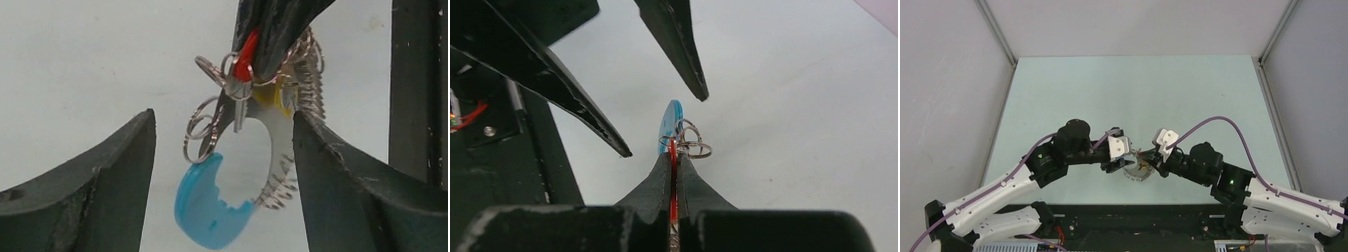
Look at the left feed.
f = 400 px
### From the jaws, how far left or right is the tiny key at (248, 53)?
Right: 0.9 cm.

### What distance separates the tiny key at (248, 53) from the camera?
Approximately 14.7 cm.

